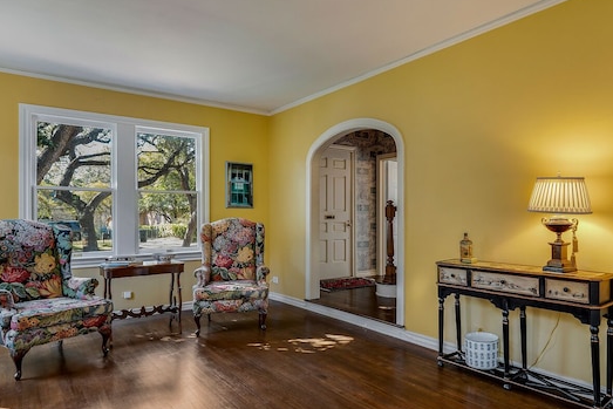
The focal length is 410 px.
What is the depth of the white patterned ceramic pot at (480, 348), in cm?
319.3
